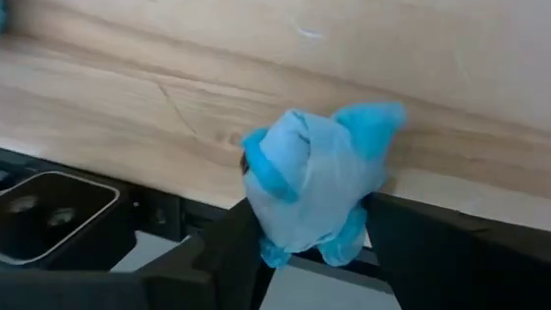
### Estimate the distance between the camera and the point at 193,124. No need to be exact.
12 cm

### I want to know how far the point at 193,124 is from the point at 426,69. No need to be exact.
8 cm

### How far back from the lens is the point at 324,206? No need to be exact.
9 cm

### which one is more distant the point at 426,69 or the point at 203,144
The point at 203,144

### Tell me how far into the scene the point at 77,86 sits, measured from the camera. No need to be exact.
13 cm

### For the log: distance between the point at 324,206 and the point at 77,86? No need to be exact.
11 cm

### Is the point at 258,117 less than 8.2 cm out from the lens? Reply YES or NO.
NO

